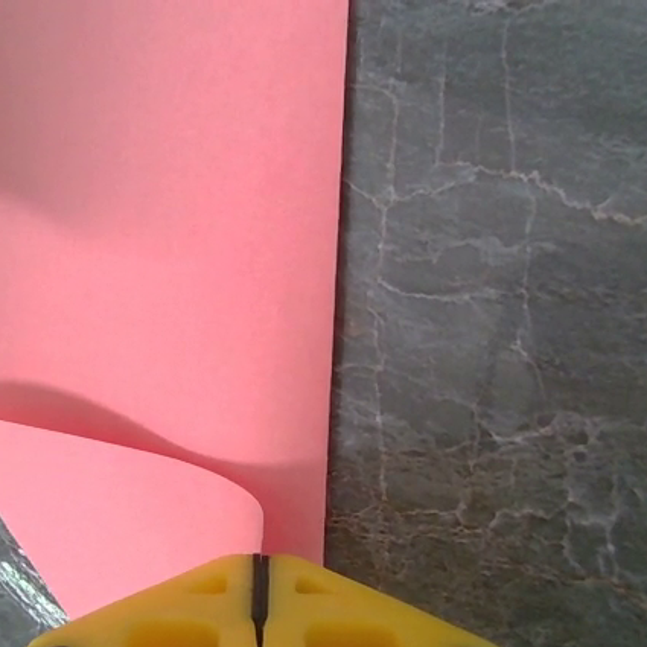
In the photo, the salmon-pink paper sheet at pixel (128, 392) is found to the left of the gripper.
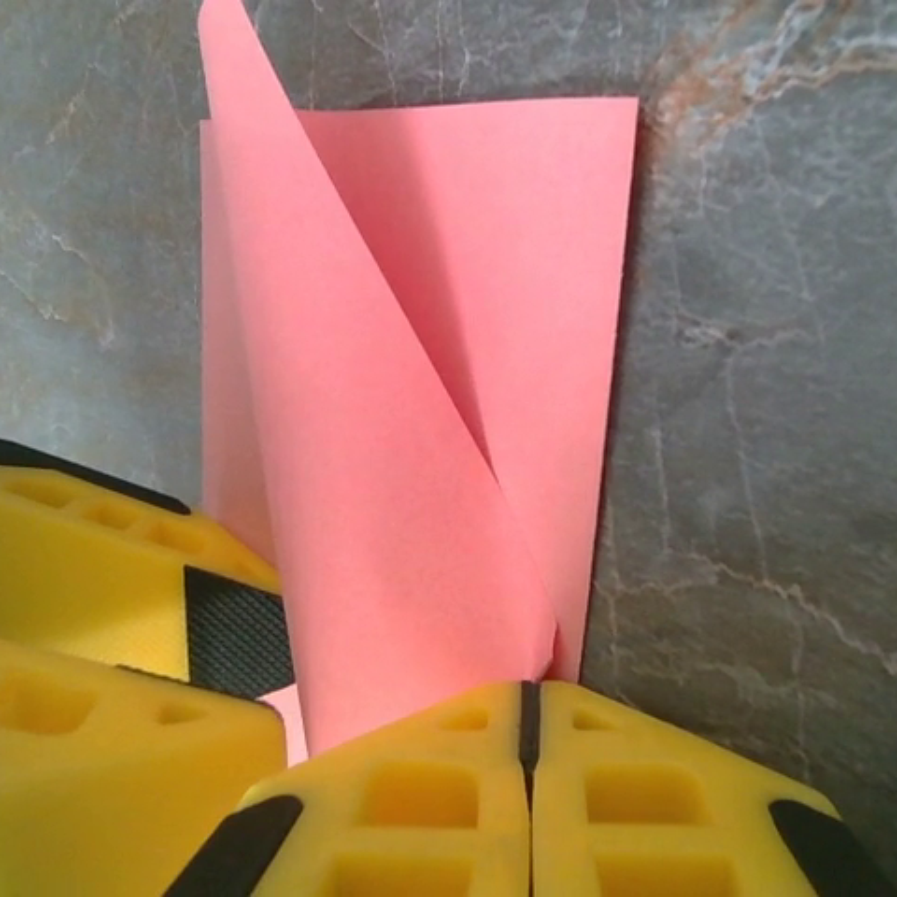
In the photo, the paper at pixel (413, 262) is found to the left of the gripper.
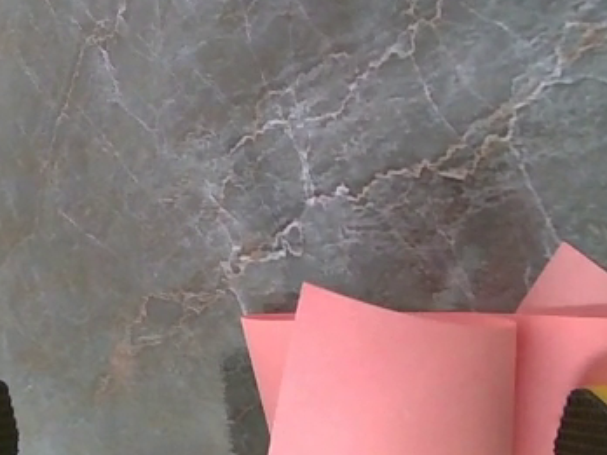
In the photo, the salmon-pink paper sheet at pixel (412, 422) is found to the right of the gripper.
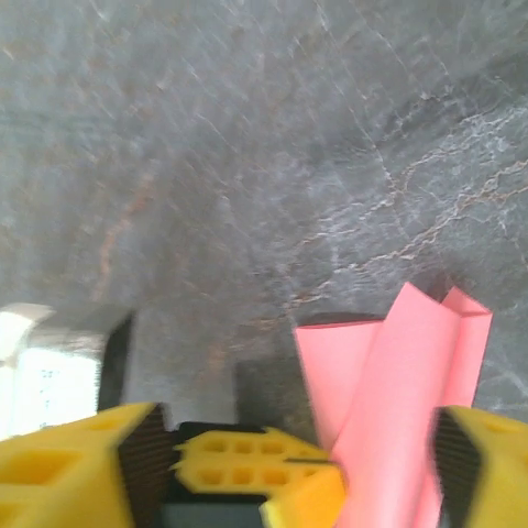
In the photo, the salmon-pink paper sheet at pixel (378, 376) is found to the right of the gripper.
